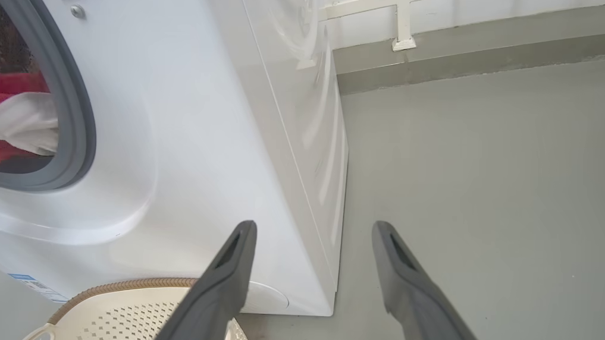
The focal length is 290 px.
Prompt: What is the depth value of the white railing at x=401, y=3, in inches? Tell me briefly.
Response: I'd say 35.8 inches.

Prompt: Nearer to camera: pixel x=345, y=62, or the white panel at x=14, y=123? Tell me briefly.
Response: Closer: the white panel at x=14, y=123

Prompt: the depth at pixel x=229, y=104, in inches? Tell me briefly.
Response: Somewhere near 7.7 inches.

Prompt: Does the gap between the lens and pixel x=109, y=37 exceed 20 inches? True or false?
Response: False.

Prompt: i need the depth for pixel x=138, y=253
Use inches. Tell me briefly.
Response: 14.2 inches from the camera.

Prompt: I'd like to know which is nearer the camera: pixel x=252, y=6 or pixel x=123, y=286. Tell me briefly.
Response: Going with pixel x=252, y=6.

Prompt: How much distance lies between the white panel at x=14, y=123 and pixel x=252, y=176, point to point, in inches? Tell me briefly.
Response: I get 8.9 inches.

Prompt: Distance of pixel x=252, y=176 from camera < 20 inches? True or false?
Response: True.

